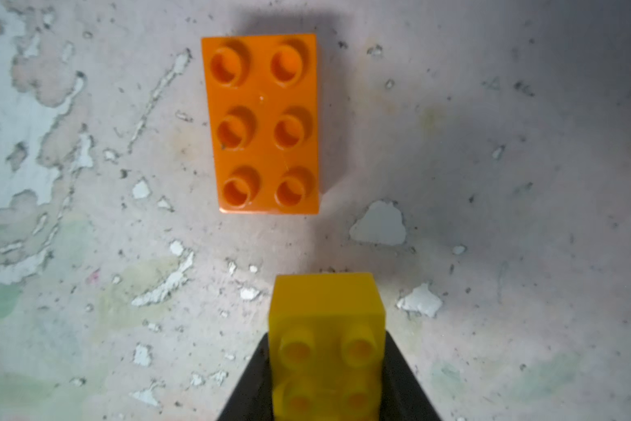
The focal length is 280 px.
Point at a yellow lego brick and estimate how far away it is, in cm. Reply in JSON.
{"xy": [326, 317], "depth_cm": 7.4}
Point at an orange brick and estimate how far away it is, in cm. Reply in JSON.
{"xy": [260, 71], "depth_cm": 7.7}
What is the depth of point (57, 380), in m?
0.139
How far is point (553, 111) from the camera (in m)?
0.092
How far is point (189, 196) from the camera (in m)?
0.110
